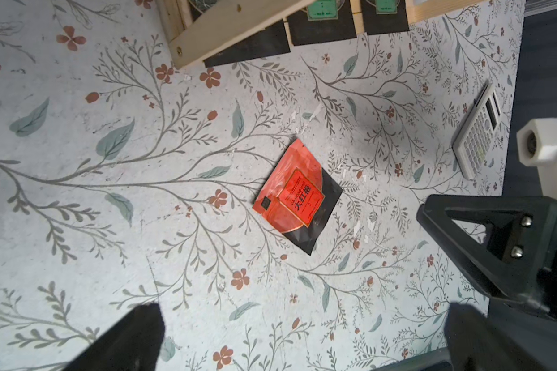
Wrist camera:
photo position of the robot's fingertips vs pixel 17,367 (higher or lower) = higher
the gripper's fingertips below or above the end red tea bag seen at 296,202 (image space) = below
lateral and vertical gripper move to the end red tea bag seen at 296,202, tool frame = left: 0.4 centimetres, down: 9.3 centimetres
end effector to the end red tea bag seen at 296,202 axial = 18.5 centimetres
